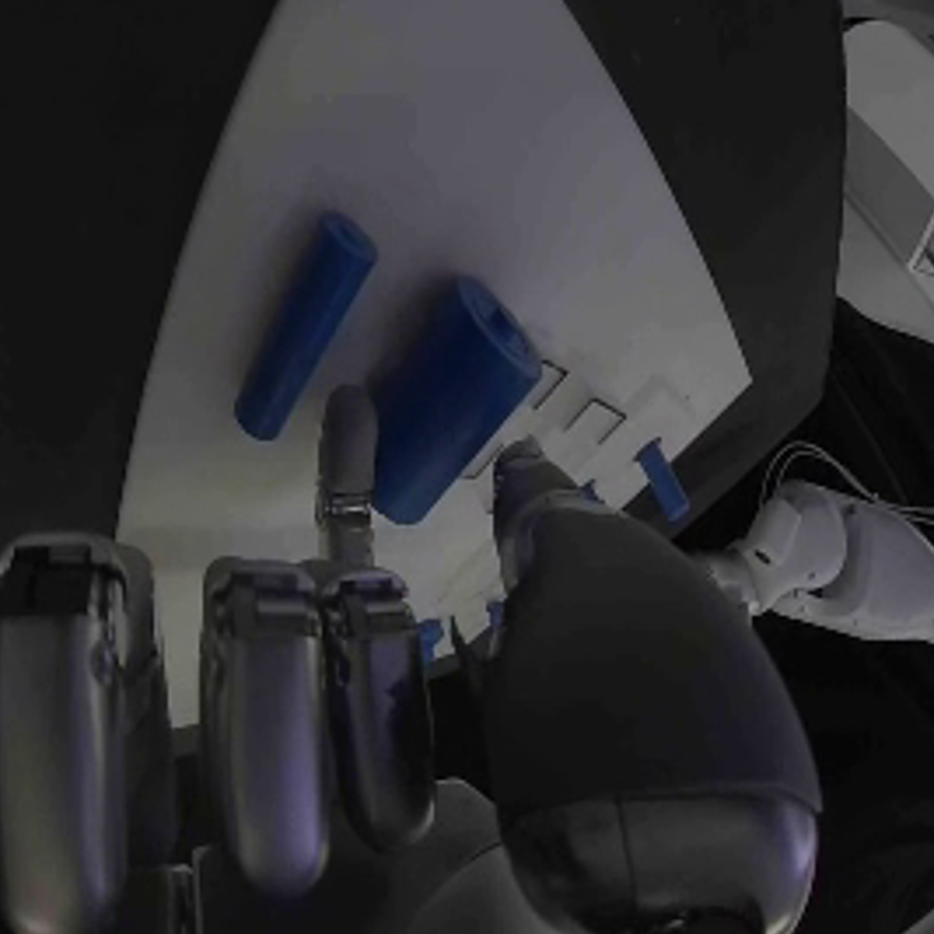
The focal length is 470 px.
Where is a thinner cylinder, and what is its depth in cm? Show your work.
Pixel: (306, 320)
Edge pixels: (246, 429), (354, 225)
Apparent span = √((354 − 246)² + (429 − 225)²) = 231 px
Real span ≈ 4.7 cm
Distance = focal length × real span ÷ apparent span = 470 × 4.7 ÷ 231 = 9.6 cm
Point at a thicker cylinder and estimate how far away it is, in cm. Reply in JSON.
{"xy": [456, 393], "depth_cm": 11.9}
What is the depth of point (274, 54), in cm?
6.7
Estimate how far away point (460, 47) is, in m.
0.079
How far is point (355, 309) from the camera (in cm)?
11.7
